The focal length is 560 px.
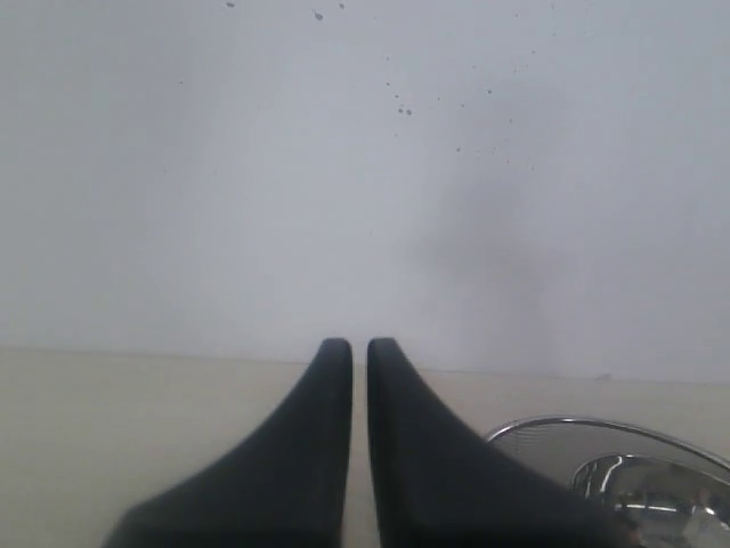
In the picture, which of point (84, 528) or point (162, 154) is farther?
point (162, 154)

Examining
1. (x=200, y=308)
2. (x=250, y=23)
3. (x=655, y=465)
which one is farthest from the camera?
(x=200, y=308)

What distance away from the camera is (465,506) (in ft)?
0.179

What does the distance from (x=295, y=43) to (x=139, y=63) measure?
0.172 metres

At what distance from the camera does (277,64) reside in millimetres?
622

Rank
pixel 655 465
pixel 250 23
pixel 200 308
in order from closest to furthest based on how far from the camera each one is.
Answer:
1. pixel 655 465
2. pixel 250 23
3. pixel 200 308

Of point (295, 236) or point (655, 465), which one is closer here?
point (655, 465)

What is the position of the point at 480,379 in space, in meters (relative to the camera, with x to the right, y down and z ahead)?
(0.142, 0.156, 0.674)

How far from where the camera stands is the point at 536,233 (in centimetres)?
67.1

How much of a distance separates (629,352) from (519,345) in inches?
5.38

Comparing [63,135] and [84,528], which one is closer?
[84,528]

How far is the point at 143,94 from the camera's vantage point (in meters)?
0.629

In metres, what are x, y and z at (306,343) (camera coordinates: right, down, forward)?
(-0.071, 0.119, 0.710)

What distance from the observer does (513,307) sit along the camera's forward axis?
0.696 metres

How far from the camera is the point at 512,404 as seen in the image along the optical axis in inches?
24.13

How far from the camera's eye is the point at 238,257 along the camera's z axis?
0.682 meters

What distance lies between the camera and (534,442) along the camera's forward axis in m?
0.379

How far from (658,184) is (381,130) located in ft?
1.071

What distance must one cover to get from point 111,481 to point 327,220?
0.346m

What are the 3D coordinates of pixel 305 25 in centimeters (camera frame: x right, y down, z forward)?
(-6.2, -24.2, 61.2)

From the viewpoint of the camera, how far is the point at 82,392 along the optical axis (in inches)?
23.87

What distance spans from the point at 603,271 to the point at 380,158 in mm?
303

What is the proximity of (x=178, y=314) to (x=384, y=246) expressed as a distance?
0.890 ft
